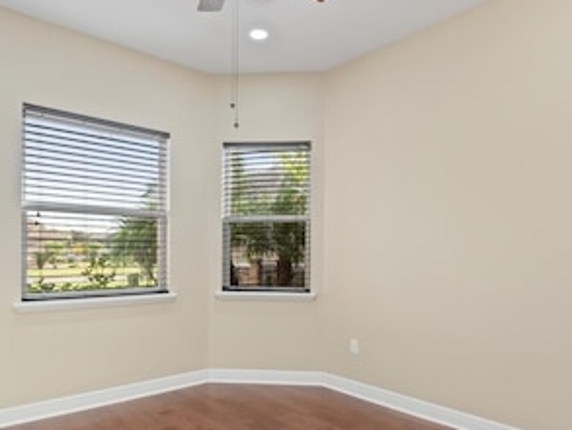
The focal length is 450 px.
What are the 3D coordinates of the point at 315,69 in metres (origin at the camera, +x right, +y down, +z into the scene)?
(0.24, -1.22, 4.02)

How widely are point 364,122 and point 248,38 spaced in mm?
1098

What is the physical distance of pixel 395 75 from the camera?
11.6 feet

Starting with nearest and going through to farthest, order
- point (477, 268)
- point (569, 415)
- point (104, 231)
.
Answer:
1. point (569, 415)
2. point (477, 268)
3. point (104, 231)

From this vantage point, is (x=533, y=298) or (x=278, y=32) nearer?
(x=533, y=298)

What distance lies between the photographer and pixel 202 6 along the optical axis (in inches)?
93.0

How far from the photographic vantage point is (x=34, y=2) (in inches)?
117

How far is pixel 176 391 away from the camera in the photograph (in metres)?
3.58

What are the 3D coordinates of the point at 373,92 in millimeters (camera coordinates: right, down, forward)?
(683, -939, 3688)

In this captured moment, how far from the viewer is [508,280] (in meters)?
2.78

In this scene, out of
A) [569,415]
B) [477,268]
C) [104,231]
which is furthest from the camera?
[104,231]

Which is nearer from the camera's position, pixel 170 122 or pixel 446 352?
pixel 446 352

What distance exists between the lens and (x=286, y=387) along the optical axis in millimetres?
3716

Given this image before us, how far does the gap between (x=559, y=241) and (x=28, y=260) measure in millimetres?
3388

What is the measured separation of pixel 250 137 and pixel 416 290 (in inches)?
75.6

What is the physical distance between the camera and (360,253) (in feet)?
12.1

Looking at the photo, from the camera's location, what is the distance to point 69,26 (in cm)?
328

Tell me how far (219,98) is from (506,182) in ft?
8.10

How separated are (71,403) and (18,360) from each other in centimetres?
49

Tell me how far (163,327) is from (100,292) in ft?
1.92

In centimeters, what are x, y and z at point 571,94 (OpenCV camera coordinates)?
(157, -64, 260)

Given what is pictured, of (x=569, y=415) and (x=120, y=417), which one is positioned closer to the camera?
(x=569, y=415)

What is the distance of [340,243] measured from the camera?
3.83 metres
